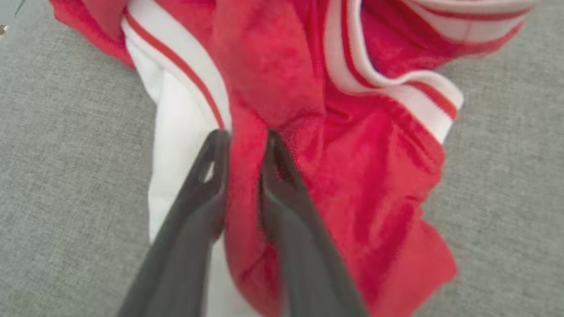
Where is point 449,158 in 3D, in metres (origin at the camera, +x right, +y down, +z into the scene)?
(0.051, 0.000, 0.113)

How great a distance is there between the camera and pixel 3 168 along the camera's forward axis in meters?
0.118

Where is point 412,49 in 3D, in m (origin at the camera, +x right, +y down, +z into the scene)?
(0.043, -0.036, 0.117)

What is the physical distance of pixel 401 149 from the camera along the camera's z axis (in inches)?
4.32

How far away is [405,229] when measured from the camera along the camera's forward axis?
103 millimetres

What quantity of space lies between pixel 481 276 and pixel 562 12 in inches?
3.90

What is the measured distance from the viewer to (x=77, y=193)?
114 millimetres

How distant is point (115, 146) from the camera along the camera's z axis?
0.387 ft

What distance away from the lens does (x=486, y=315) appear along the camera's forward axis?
103 millimetres

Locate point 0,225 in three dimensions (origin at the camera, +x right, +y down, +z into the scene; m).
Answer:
(-0.102, 0.026, 0.112)

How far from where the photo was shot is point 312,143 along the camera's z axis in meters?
0.105

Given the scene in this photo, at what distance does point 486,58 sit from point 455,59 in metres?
0.012

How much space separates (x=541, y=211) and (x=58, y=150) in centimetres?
16.0

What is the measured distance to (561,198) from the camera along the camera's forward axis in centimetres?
11.0

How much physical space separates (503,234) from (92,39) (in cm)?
15.3

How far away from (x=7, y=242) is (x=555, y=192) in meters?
0.179

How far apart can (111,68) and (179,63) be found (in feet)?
0.124

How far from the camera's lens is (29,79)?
12.8 centimetres
